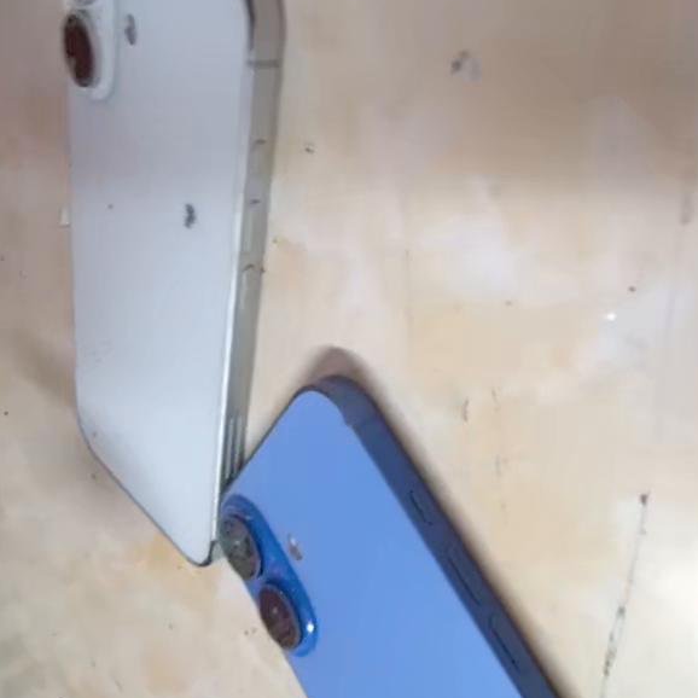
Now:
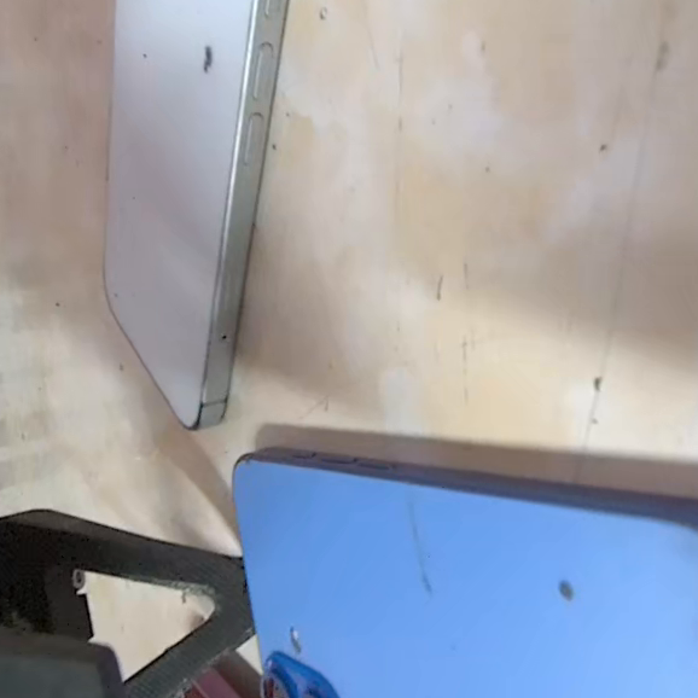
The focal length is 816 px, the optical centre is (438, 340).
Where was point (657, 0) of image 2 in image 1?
[676, 162]
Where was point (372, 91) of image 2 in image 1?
[372, 223]
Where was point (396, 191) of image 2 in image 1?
[408, 318]
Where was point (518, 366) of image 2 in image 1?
[558, 483]
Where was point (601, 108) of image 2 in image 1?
[627, 254]
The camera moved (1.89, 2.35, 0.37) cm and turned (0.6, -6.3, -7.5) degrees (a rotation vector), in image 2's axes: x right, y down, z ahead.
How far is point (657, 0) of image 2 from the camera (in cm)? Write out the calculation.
In image 1: (676, 162)
Lens distortion: small, but non-square pixels can throw off triangulation
Estimated depth ≈ 10.1 cm
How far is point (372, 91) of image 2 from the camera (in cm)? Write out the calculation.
In image 1: (372, 223)
Lens distortion: small, but non-square pixels can throw off triangulation
Estimated depth ≈ 14.8 cm
